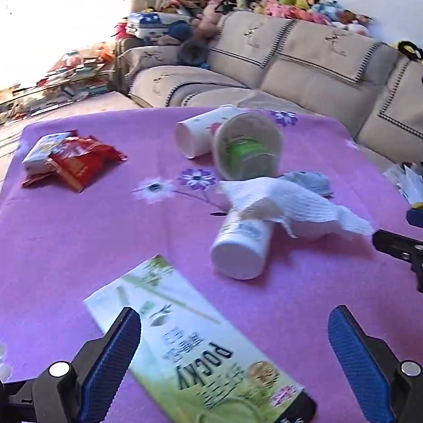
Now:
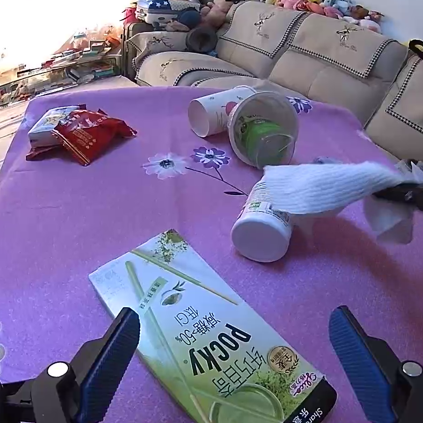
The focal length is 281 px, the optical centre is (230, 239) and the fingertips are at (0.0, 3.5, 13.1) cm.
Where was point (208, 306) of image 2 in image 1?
[192, 326]
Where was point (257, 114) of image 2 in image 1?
[241, 134]
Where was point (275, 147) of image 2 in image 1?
[259, 165]
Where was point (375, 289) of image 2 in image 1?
[358, 300]
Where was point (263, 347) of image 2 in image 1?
[245, 363]
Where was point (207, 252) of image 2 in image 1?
[192, 274]
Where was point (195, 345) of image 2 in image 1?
[181, 362]
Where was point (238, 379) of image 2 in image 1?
[221, 392]
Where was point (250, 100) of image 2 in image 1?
[234, 121]
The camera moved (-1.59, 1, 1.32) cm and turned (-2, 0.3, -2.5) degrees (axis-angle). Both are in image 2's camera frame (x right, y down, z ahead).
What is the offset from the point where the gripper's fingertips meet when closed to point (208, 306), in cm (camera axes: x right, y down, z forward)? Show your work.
In image 1: (192, 326)
Lens distortion: small
Without the rotation = (192, 326) rotated by (2, -0.3, 2.5) degrees = (187, 314)
Parallax in x = 187 - 208 = -21 px
Pixels from centre = 187 - 230 = -43 px
Depth = (focal length × move right - pixels from centre × move ahead) / parallax = (281 × (-1.59) - (-43) × 1.32) / (-21) = (-446.79 - (-56.76)) / (-21) = -390.03 / (-21) = 18.6 cm
Right of the camera = (x - centre x) × depth / focal length = (208 - 230) × 18.6 / 281 = -1.5 cm
Down from the camera = (y - centre y) × depth / focal length = (306 - 239) × 18.6 / 281 = 4.4 cm
Offset = (right, down, depth) - fingertips = (-1.5, 4.4, 18.6) - (0.0, 3.5, 13.1) = (-1.5, 0.9, 5.5) cm
If I closed now, would that point be between the fingertips? no
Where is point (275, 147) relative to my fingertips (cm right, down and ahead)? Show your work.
In image 1: (259, 165)
Lens distortion: too large to triangulate
Depth by eye ≈ 30.8 cm
Right of the camera ≈ 5.2 cm
Down from the camera ≈ -10.7 cm
Offset = (right, down, depth) - fingertips = (5.2, -10.7, 30.8) - (0.0, 3.5, 13.1) = (5.2, -14.2, 17.7) cm
If I closed now, would that point be between the fingertips? no
